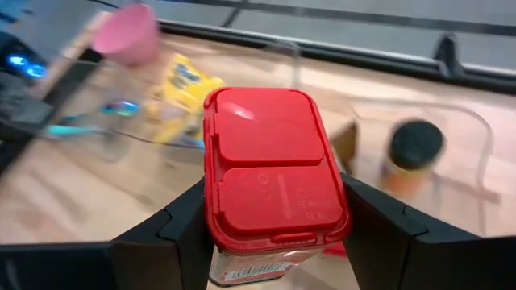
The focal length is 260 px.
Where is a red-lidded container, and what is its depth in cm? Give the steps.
Position in the image: (276, 205)
Edges: (204, 188), (340, 179)
Size in the image = √((340 − 204)² + (188 − 179)²) = 136 px
Physical size ≈ 4.4 cm
Depth = focal length × physical size / size in the image = 260 × 4.4 / 136 = 8.4 cm
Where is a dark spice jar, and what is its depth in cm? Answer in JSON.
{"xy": [414, 149], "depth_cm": 22.9}
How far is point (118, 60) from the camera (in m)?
0.565
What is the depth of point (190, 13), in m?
2.248
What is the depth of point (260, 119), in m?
0.093
